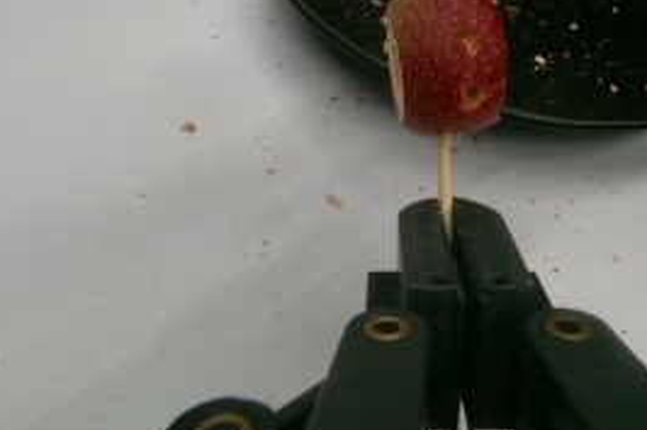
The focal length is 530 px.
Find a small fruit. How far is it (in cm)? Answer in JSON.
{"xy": [443, 25], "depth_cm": 9.2}
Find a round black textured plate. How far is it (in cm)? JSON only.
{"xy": [631, 20], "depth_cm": 22.8}
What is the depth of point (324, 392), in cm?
6.0
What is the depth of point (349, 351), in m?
0.07
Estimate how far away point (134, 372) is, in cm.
12.4
